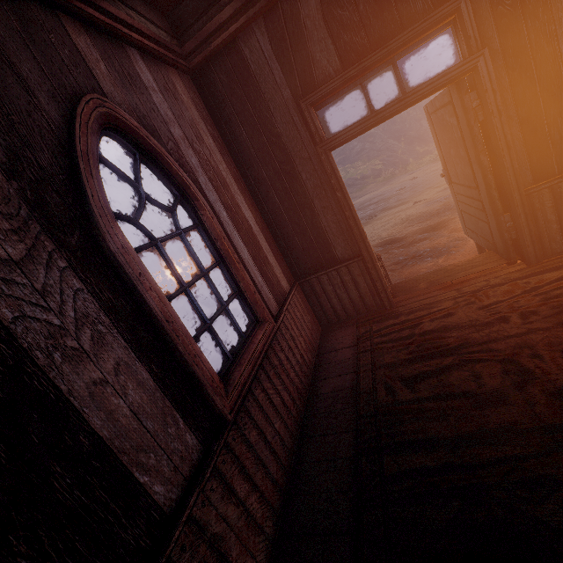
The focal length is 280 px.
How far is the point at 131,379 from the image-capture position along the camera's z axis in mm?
1460

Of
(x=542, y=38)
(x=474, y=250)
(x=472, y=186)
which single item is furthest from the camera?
(x=474, y=250)

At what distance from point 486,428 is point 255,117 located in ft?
12.3

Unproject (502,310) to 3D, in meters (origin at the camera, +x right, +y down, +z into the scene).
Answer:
(2.20, 0.29, 2.79)

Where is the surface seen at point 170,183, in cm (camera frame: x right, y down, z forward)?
(-93, -82, 235)

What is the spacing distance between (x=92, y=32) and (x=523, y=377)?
4.14m

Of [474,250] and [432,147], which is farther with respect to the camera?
[432,147]

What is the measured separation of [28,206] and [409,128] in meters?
36.1

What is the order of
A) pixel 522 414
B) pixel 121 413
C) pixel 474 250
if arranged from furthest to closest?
pixel 474 250 > pixel 522 414 > pixel 121 413

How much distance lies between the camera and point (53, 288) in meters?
1.29

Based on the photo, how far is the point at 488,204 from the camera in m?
3.34

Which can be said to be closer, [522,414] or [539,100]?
[522,414]

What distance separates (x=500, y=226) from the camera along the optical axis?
3320mm

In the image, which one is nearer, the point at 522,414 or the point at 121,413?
the point at 121,413

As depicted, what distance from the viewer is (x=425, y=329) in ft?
10.2

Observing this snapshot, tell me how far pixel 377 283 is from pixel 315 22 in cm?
300

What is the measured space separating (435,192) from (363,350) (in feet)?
39.7

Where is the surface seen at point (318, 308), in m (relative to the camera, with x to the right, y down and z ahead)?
(0.54, 0.40, 4.17)

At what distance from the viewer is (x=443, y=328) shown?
2.97 m

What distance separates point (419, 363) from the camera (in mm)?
2686

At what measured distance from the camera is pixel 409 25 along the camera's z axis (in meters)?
2.77

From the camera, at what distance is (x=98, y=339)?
1384 mm

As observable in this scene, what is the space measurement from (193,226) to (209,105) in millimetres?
2025
